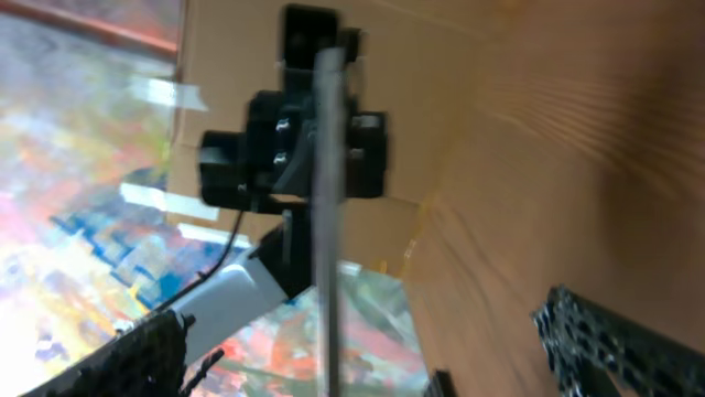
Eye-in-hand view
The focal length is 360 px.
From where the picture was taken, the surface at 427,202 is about 33.2 in away.
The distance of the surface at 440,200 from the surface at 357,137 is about 22.4 in.
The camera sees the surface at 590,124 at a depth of 15.8 in.
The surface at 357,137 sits 9.7 in from the camera.
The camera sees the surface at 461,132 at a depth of 29.7 in.
